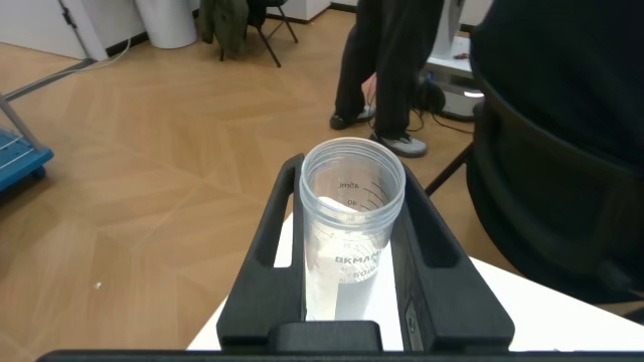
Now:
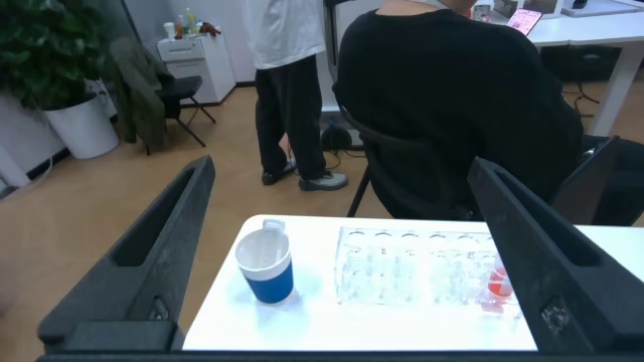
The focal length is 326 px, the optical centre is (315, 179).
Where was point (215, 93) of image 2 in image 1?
[306, 8]
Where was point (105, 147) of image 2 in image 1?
[182, 41]
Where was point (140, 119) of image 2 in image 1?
[220, 18]
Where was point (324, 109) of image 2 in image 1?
[426, 58]
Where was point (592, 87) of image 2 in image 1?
out of view
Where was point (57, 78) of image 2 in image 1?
out of view
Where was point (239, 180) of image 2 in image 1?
[306, 115]
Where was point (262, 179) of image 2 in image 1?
[330, 121]
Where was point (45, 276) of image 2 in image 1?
[98, 158]
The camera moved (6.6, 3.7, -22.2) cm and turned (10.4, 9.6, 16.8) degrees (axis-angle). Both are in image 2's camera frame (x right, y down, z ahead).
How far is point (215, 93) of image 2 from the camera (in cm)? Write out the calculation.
In image 1: (306, 8)
Lens distortion: small
Without the rotation = (306, 8) rotated by (-10.4, -9.6, -16.8) degrees = (215, 90)
Shift in y = 90 - 93 = -3 px, too small to triangulate
Estimated depth ≈ 303.0 cm
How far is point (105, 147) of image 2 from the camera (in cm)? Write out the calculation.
In image 1: (182, 41)
Lens distortion: small
Without the rotation = (182, 41) rotated by (-10.4, -9.6, -16.8) degrees = (94, 150)
Shift in x = 94 - 105 = -11 px
Pixels from centre = 94 - 315 = -221 px
Depth = (focal length * move right - pixels from centre * move ahead) / shift = (326 * 6.6 - (-221) * (-22.2)) / (-11) = (2151.6 - 4906.2) / (-11) = -2754.6 / (-11) = 250.4 cm
